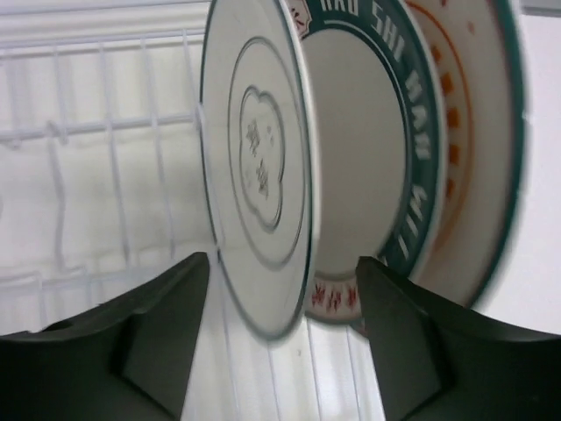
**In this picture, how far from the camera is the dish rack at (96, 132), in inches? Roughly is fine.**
About 10 inches.

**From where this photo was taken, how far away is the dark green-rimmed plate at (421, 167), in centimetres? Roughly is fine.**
Approximately 13 centimetres.

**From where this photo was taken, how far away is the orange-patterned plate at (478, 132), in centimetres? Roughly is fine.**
Close to 11 centimetres.

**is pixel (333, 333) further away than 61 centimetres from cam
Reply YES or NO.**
NO

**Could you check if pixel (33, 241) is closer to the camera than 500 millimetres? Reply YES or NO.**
YES

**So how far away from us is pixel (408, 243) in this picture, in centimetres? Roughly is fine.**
About 13 centimetres from the camera.

